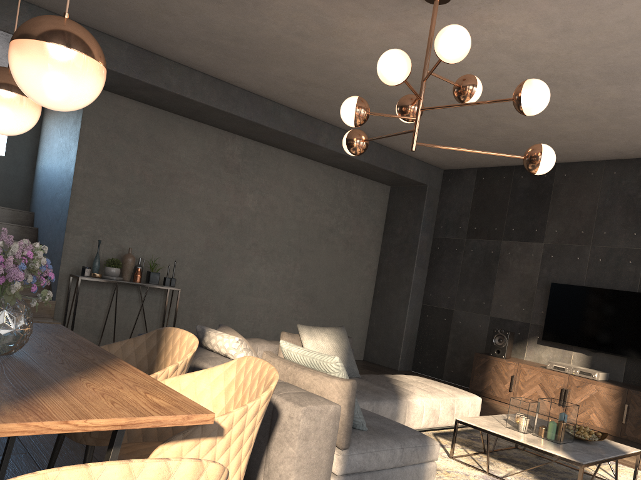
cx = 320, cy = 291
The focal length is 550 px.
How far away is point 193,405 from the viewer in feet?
5.04

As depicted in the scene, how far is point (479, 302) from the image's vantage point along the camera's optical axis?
24.7 ft

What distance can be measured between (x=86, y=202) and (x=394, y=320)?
456 cm

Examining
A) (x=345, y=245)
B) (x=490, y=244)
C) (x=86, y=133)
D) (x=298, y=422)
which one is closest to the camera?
(x=298, y=422)

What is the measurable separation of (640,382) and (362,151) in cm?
421

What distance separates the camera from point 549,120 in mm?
5433

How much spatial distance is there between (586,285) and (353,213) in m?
3.31

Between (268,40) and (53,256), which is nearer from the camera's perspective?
(268,40)

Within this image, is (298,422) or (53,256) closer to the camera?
(298,422)

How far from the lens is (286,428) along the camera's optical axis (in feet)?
8.49

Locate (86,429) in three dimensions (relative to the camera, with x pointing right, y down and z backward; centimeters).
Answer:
(-54, 32, -127)

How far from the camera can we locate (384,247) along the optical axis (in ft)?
28.2

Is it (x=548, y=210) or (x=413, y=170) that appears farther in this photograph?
(x=413, y=170)

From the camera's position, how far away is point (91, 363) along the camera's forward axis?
6.12ft

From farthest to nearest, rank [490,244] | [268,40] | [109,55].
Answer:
1. [490,244]
2. [109,55]
3. [268,40]

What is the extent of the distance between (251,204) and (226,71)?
189cm

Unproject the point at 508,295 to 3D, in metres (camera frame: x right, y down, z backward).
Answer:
(2.46, 0.07, -7.23)

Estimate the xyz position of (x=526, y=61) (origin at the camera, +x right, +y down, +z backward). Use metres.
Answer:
(1.58, -1.76, -4.23)

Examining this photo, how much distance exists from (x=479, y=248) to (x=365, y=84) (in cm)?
327

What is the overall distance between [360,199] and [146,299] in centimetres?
355

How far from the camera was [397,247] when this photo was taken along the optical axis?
8.39 meters

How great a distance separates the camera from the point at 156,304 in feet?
20.9

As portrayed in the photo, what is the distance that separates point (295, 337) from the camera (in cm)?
456
